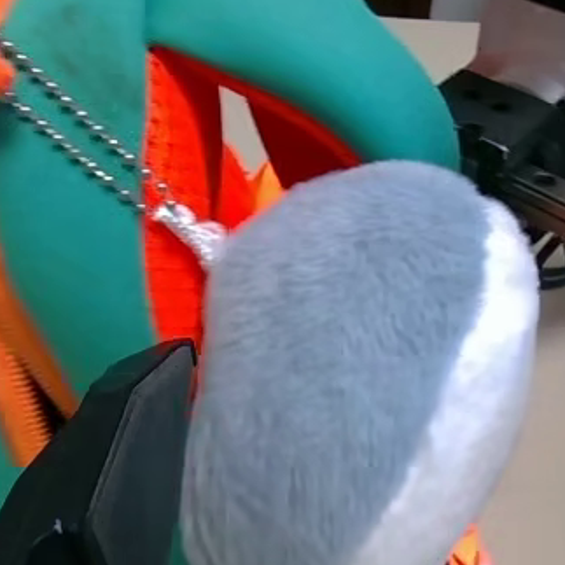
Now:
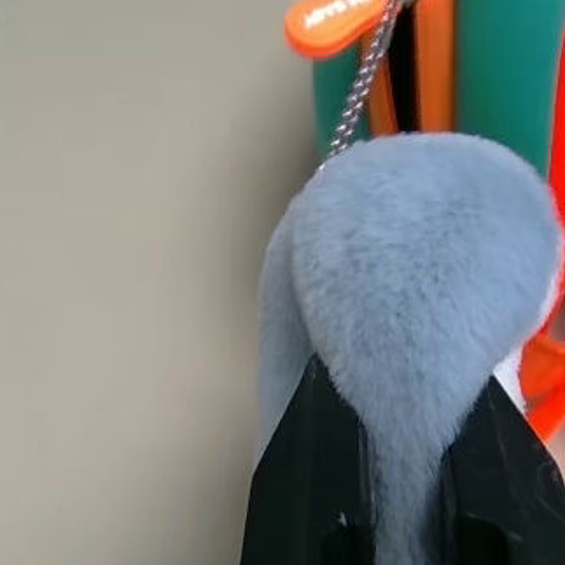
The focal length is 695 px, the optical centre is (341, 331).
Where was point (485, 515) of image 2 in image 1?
on the gripper
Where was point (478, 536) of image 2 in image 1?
on the gripper
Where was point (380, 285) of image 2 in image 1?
moved
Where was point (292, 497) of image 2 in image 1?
on the gripper
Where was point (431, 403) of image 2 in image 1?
moved
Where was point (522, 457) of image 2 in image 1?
on the gripper
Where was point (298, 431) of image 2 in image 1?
on the gripper
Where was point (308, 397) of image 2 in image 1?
on the gripper
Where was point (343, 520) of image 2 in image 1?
on the gripper
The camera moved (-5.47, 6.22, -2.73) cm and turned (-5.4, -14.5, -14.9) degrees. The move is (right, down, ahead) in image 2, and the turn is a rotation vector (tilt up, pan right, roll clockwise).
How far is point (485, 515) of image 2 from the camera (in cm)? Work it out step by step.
Match in image 1: it moves with the camera, so can't triangulate
Estimated depth ~ 7.9 cm
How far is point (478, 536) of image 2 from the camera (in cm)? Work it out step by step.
Match in image 1: it moves with the camera, so can't triangulate
Estimated depth ~ 8.0 cm
